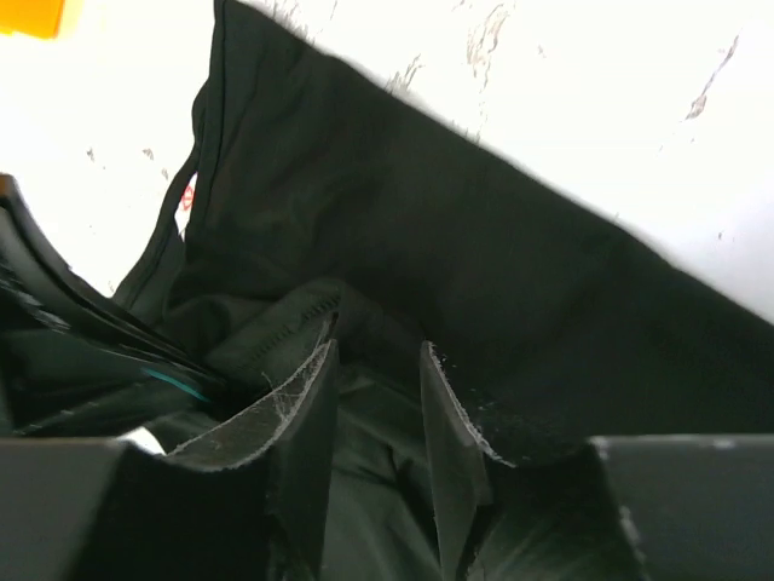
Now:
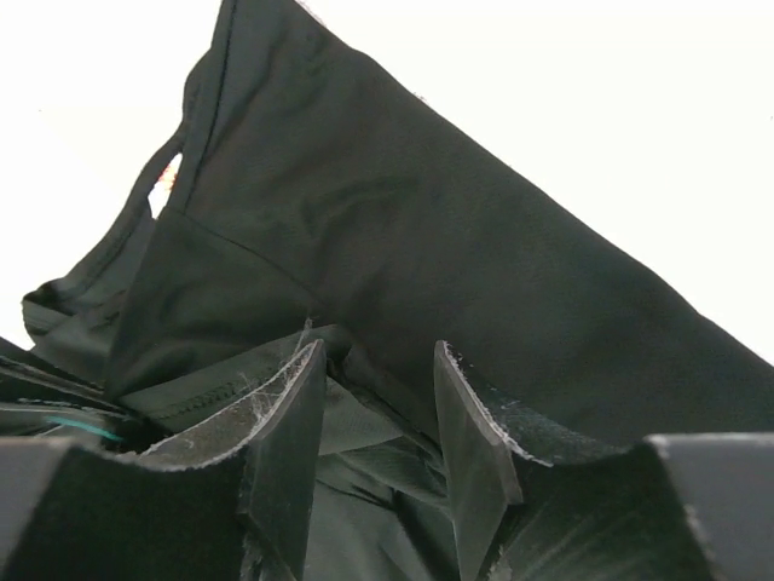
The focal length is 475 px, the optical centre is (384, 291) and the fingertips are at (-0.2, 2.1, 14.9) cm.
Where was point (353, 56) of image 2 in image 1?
[325, 61]
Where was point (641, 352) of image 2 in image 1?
[619, 315]
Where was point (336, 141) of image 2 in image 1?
[317, 141]
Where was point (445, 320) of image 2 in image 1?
[432, 297]
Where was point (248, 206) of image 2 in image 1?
[252, 212]
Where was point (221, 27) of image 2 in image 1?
[216, 55]
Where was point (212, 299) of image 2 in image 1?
[235, 299]
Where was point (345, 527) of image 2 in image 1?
[356, 508]
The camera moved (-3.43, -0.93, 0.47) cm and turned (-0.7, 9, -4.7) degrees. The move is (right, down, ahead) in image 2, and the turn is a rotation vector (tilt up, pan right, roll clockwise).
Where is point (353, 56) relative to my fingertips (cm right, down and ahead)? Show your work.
Match in image 1: (325, 61)
Lens distortion: small
With the camera's turn undone = (325, 61) rotated by (0.7, -9, 4.7) degrees = (267, 39)
Disparity in x = 267 − 353 = -86 px
Pixels from centre = 267 − 384 = -117 px
Depth = (focal length × move right − pixels from centre × move ahead) / disparity = (475 × (-3.43) − (-117) × 0.47) / (-86) = (-1629.25 − (-54.99)) / (-86) = -1574.26 / (-86) = 18.3 cm
Right of the camera = (x − centre x) × depth / focal length = (353 − 384) × 18.3 / 475 = -1.2 cm
Down from the camera = (y − centre y) × depth / focal length = (56 − 291) × 18.3 / 475 = -9.1 cm
From the fingertips = (right, down, depth) − fingertips = (-1.2, -9.1, 18.3) − (-0.2, 2.1, 14.9) = (-1.0, -11.2, 3.4) cm
Would closing now pinch that exact spot? no
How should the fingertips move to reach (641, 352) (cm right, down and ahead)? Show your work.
Match in image 1: (619, 315)
Lens distortion: small
With the camera's turn undone = (619, 315) rotated by (0.7, -9, 4.7) degrees = (530, 323)
Disparity in x = 530 − 641 = -111 px
Pixels from centre = 530 − 384 = 146 px
Depth = (focal length × move right − pixels from centre × move ahead) / disparity = (475 × (-3.43) − 146 × 0.47) / (-111) = (-1629.25 − 68.62) / (-111) = -1697.87 / (-111) = 15.3 cm
Right of the camera = (x − centre x) × depth / focal length = (641 − 384) × 15.3 / 475 = 8.3 cm
Down from the camera = (y − centre y) × depth / focal length = (352 − 291) × 15.3 / 475 = 2.0 cm
From the fingertips = (right, down, depth) − fingertips = (8.3, 2.0, 15.3) − (-0.2, 2.1, 14.9) = (8.5, -0.1, 0.4) cm
Would closing now pinch that exact spot? no
